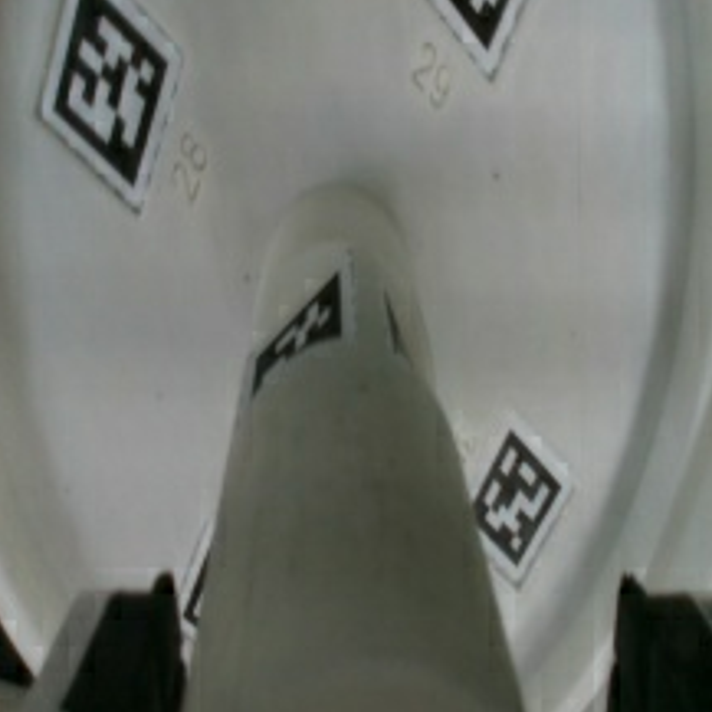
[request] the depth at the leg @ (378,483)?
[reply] ~6.1 cm
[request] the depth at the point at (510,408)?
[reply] ~14.6 cm
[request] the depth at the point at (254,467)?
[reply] ~6.7 cm
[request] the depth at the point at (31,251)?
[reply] ~13.1 cm
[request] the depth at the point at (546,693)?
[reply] ~15.8 cm
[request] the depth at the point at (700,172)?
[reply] ~12.8 cm
